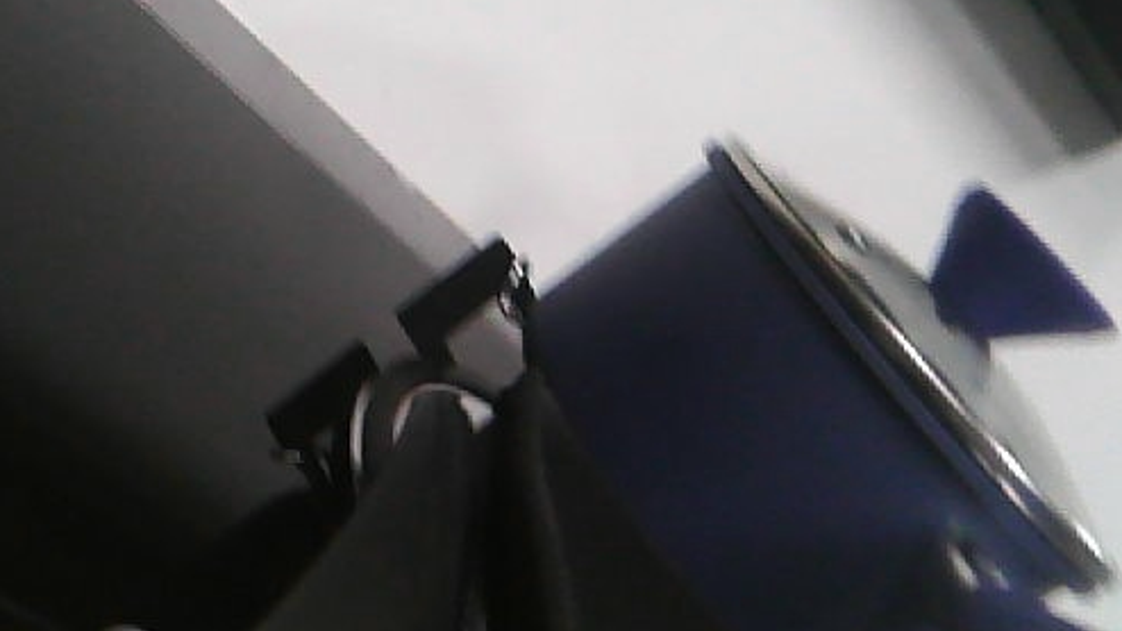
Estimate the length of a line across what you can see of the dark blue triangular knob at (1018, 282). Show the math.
True size ≈ 3.3 cm
Edge pixels: (966, 334), (1050, 251)
Apparent size = sqrt((1050 - 966)^2 + (334 - 251)^2) = 118 px
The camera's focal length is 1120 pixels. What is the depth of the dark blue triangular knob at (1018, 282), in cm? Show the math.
Depth = focal length * true size / apparent size = 1120 * 3.3 / 118 = 31.3 cm
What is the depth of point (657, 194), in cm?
62.5
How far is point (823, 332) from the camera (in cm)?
28.1
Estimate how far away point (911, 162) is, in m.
0.633
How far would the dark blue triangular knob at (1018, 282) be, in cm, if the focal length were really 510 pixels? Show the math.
Depth = focal length * true size / apparent size = 510 * 3.3 / 118 = 14.3 cm
